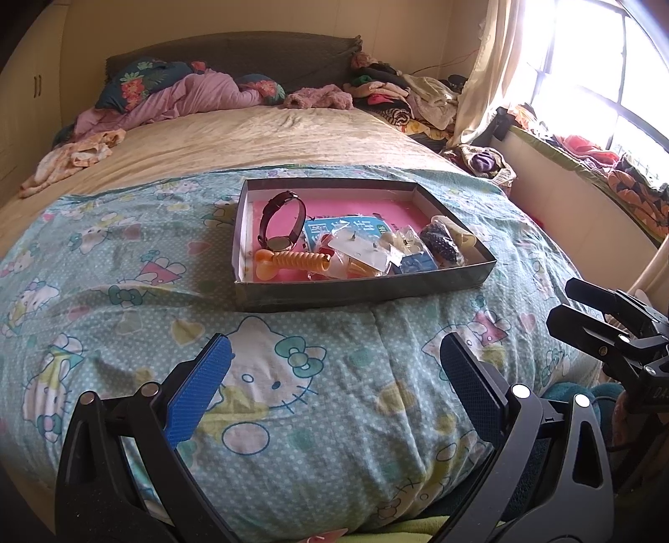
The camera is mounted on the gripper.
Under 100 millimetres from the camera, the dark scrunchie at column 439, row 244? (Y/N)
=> N.
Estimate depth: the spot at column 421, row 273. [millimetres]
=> Estimated at 241 millimetres.
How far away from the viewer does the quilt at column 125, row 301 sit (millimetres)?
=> Looks like 194 millimetres.
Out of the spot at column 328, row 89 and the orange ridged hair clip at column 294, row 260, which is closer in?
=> I'd say the orange ridged hair clip at column 294, row 260.
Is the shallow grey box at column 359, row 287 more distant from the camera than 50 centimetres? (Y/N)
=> N.
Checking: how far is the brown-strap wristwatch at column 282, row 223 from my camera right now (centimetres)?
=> About 33.9 centimetres from the camera.
